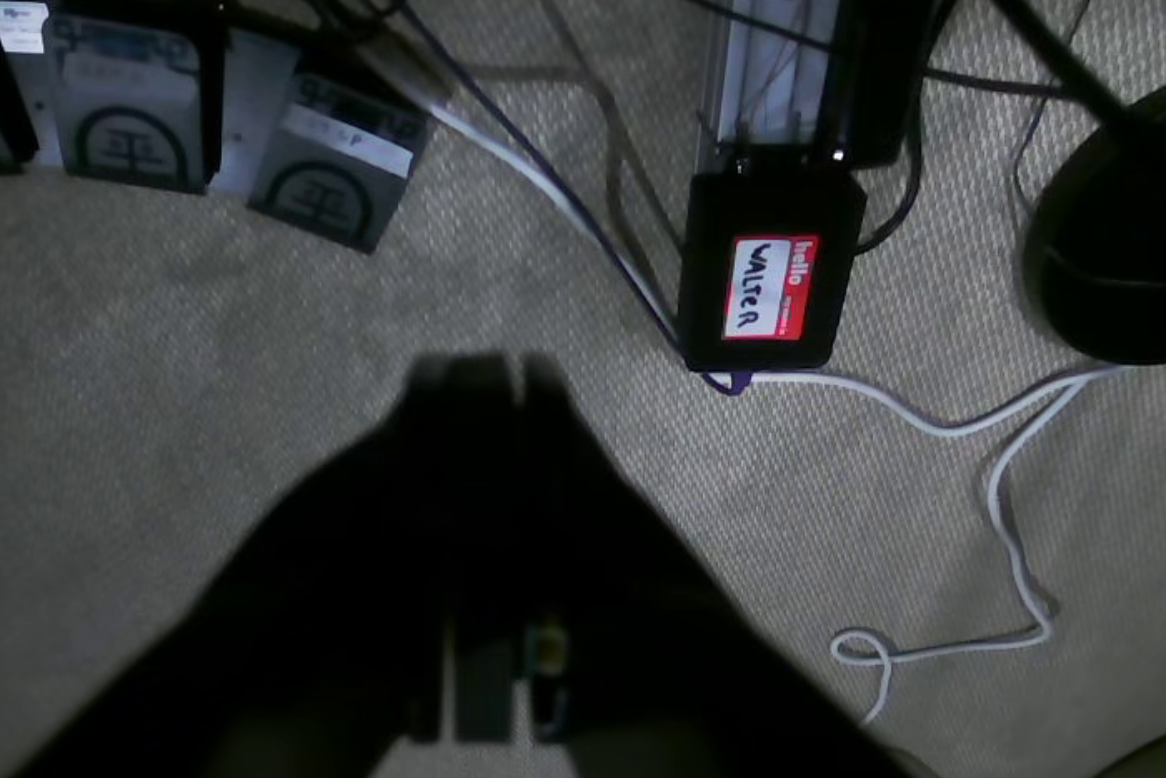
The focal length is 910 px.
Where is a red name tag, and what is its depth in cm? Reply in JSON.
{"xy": [768, 282], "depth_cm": 58.6}
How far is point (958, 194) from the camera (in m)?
0.683
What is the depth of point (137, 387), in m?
0.745
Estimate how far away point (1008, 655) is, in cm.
99.8
